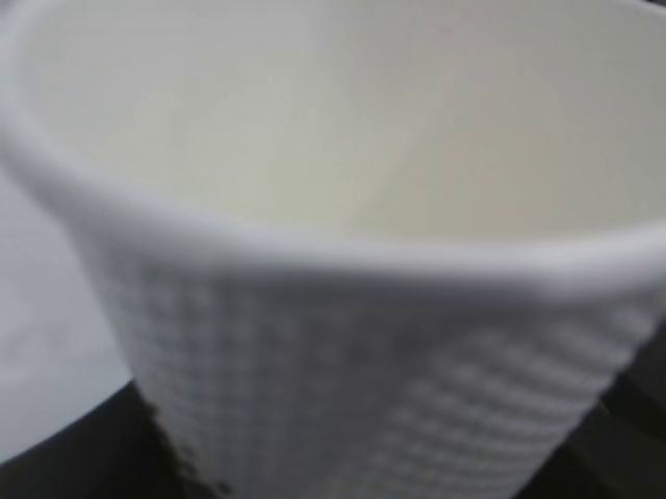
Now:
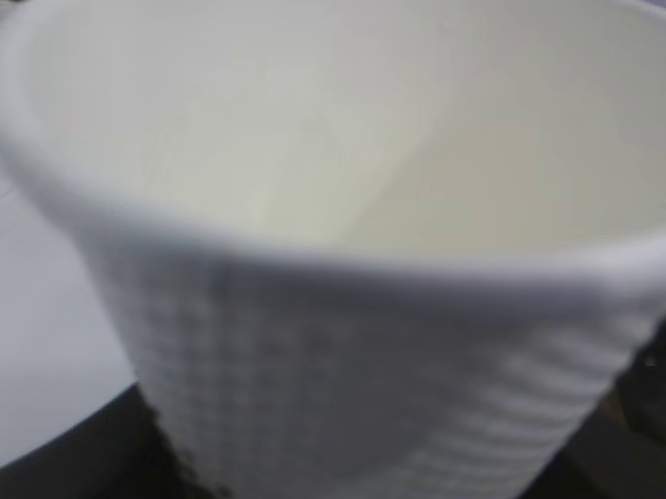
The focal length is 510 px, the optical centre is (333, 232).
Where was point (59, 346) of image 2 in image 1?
out of view
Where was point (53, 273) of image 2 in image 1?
out of view
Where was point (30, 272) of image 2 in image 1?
out of view
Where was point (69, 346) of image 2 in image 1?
out of view
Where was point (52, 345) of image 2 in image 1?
out of view
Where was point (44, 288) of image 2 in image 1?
out of view
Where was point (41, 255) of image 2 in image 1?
out of view
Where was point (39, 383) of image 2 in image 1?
out of view
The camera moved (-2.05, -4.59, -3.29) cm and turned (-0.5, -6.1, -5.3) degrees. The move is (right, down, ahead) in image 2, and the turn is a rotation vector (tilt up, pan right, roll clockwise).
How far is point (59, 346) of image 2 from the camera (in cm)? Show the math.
In image 1: out of view, so can't triangulate
Depth ~ 43.3 cm
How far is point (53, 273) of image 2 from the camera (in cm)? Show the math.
In image 1: out of view, so can't triangulate
Depth ~ 50.8 cm
